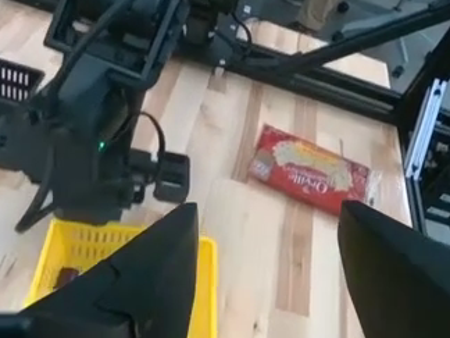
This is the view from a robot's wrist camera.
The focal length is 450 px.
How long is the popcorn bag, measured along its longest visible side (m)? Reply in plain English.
I'd guess 0.180 m.
